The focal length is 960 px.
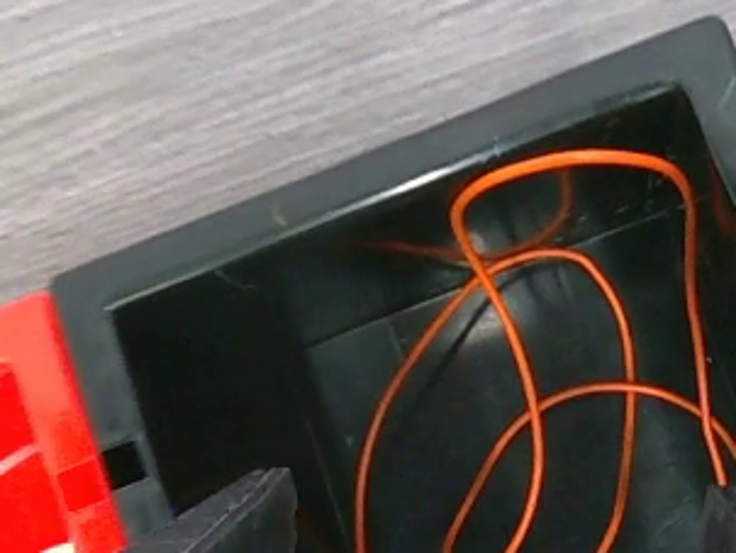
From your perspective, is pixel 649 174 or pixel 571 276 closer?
pixel 649 174

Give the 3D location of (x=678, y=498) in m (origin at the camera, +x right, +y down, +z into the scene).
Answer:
(0.071, 0.050, 0.207)

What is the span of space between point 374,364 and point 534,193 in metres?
0.07

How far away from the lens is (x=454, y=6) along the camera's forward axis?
0.800ft

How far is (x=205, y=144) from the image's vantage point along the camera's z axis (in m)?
0.26

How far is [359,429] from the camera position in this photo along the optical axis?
0.751 ft

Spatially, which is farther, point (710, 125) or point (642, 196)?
point (642, 196)

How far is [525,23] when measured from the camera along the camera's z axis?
9.36 inches

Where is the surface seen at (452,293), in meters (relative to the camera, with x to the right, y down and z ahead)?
(0.020, 0.004, 0.228)

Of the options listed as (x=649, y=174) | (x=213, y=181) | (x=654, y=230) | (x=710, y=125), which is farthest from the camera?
(x=213, y=181)

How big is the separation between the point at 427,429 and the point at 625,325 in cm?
5.3

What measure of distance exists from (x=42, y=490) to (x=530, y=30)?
6.48 inches

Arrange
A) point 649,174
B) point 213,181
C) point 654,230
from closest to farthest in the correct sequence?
point 649,174 < point 654,230 < point 213,181

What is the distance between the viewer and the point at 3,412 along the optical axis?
0.628 feet

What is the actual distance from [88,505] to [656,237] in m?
0.13

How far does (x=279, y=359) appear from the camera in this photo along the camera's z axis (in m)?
0.22

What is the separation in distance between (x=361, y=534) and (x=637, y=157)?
0.368 ft

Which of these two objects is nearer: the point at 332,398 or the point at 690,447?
the point at 690,447

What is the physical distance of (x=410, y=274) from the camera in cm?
20.2

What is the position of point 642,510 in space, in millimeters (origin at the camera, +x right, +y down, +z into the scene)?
(63, 53, 209)

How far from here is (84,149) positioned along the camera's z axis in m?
0.27

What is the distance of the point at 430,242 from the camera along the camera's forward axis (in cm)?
18.6

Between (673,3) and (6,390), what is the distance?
169 millimetres
